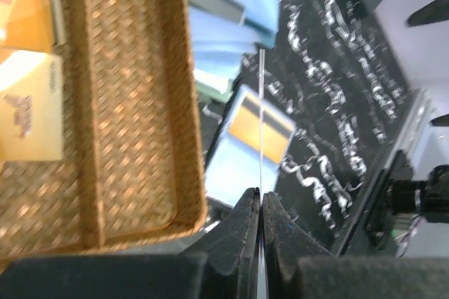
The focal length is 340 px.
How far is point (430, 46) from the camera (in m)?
0.675
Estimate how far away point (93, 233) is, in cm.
24.8
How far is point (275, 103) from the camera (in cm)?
44.9
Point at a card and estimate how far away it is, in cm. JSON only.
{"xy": [18, 85], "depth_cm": 25.4}
